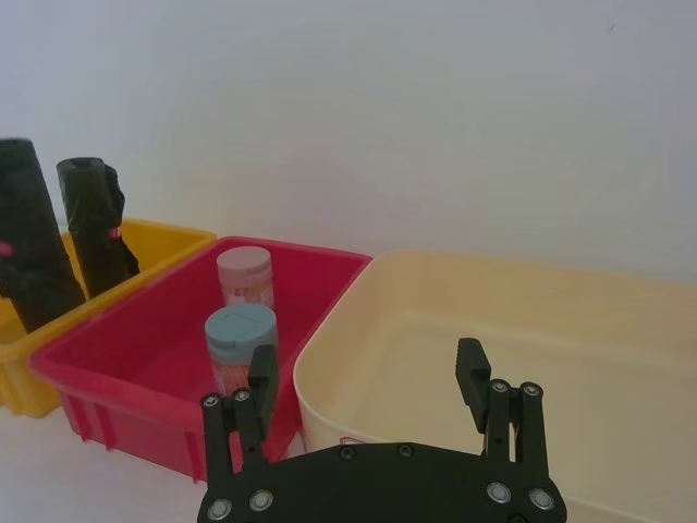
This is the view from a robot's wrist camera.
> i need the depth for the surface at (394, 496)
(Unit: centimeters) Tell me briefly.
The surface at (394, 496) has a depth from the camera of 10.1 centimeters.
> What's the distance from my viewpoint to the surface at (588, 414)? (Unit: centimeters) Tell me briefly.
From where the picture was taken, the surface at (588, 414) is about 33.8 centimeters away.
> Can you tell how far the surface at (188, 349) is from the camera? (Unit: centimeters) Tell me briefly.
From the lens, the surface at (188, 349) is about 40.3 centimeters away.
> Need depth of the surface at (343, 408) from the camera. (Unit: centimeters) Tell me briefly.
The distance from the camera to the surface at (343, 408) is 34.0 centimeters.
> what is distance of the surface at (353, 423) to the camera
(Unit: centimeters) Tell me briefly.
The distance between the lens and the surface at (353, 423) is 33.1 centimeters.
> What is the direct line distance between the surface at (159, 257) and the surface at (343, 408)? (Unit: centimeters) Tell me briefly.
The 3D distance between the surface at (159, 257) and the surface at (343, 408) comes to 31.0 centimeters.
> what is distance between the surface at (353, 423) and the surface at (215, 145)
(Unit: centimeters) Tell me briefly.
From the surface at (353, 423) to the surface at (215, 145) it is 39.6 centimeters.
